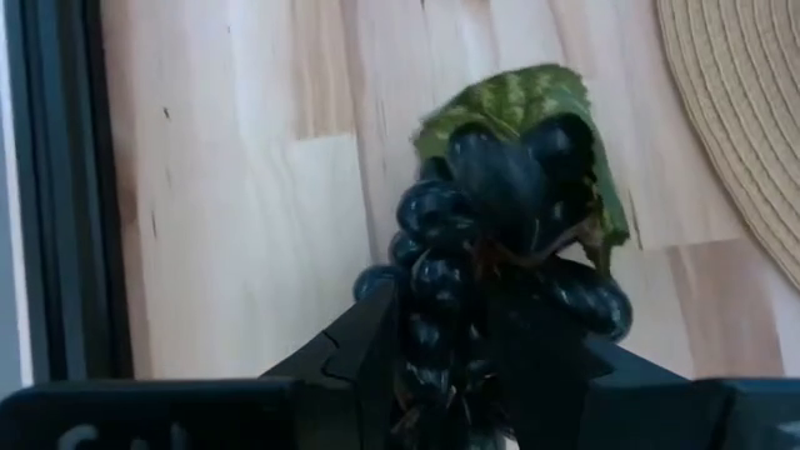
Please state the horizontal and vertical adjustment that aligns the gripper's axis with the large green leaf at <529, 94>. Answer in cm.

2.7cm to the right and 5.2cm up

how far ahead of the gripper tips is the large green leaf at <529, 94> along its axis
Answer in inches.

1.1in

